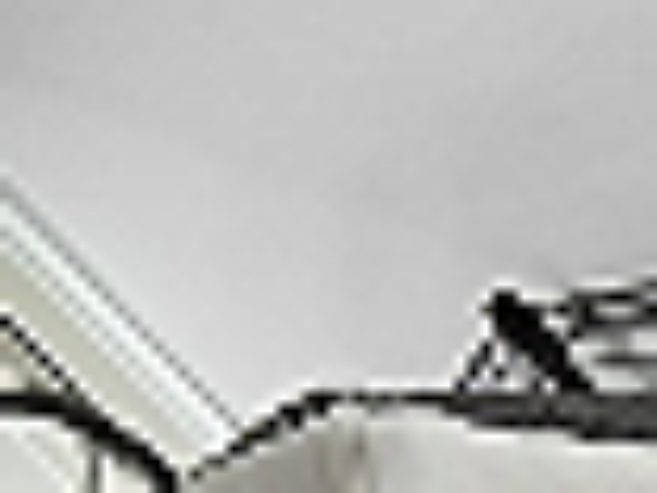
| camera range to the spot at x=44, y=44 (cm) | 119.1 |
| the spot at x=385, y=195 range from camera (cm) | 94.7 |
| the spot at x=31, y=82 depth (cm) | 129.1 |
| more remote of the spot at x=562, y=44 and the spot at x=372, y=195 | spot at x=372, y=195 |
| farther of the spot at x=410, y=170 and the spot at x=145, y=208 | spot at x=145, y=208 |
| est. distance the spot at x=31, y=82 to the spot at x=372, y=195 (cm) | 52.2 |
